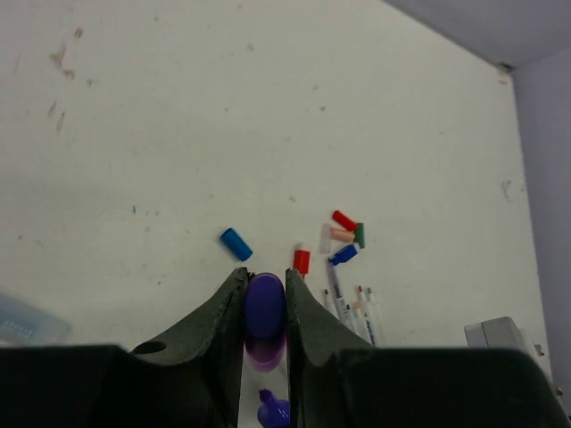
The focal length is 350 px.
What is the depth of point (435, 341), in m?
0.476
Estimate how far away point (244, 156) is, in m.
0.351
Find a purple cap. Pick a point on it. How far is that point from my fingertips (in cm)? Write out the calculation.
Where the fingertips would meet: at (271, 274), depth: about 14.8 cm
Purple cap: at (264, 303), depth: about 12.1 cm
Forward = object depth - fingertip depth = 12.1 - 14.8 = -2.7 cm
Right of the fingertips: about -0.1 cm
Down from the fingertips: about 0.6 cm
Straight-line distance = sqrt(forward^2 + right^2 + down^2) = sqrt((-2.7)^2 + (-0.1)^2 + 0.6^2) = 2.8 cm
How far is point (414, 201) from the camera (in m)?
0.494
